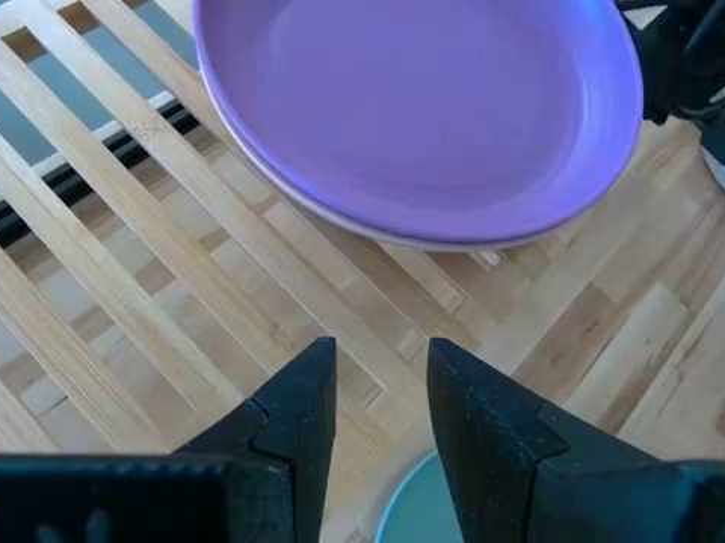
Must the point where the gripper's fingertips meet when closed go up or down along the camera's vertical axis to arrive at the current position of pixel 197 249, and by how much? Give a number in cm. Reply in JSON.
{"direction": "up", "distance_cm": 2.9}

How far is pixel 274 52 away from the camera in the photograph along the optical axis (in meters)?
0.208

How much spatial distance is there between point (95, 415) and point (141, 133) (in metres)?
0.117

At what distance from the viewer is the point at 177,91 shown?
217mm

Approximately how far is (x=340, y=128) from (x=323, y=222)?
1.55 inches

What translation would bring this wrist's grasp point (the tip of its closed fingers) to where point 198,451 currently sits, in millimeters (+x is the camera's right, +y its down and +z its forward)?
(-26, 2, -51)

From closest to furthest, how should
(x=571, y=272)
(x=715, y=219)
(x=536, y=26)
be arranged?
(x=536, y=26)
(x=571, y=272)
(x=715, y=219)

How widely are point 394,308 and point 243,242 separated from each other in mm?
67

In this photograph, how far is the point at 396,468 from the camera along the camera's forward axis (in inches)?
13.26

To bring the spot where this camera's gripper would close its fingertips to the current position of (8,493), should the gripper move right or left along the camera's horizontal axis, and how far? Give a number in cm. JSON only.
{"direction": "left", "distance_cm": 3.1}

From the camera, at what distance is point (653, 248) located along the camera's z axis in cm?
45.4

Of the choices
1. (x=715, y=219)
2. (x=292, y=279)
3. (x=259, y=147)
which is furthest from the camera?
(x=715, y=219)

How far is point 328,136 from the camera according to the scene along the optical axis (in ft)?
0.657

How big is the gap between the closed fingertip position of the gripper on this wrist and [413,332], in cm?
8.8

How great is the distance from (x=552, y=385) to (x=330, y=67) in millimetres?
294

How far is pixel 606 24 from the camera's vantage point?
0.766 feet

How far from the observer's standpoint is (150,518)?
0.115ft

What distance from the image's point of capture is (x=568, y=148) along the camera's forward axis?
222mm

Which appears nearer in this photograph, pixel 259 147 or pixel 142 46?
pixel 259 147

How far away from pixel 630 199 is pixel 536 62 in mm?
286

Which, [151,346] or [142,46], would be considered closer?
[151,346]

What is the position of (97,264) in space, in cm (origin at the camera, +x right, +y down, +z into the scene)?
(-10.2, -0.3, 18.4)

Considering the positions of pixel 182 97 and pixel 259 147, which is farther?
pixel 182 97

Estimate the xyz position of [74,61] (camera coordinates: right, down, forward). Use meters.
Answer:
(-0.127, -0.093, 0.210)

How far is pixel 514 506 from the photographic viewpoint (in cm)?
6.7

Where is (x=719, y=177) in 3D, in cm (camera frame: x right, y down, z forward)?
(35.3, -9.3, 49.3)

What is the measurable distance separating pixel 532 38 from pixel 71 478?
0.888 ft
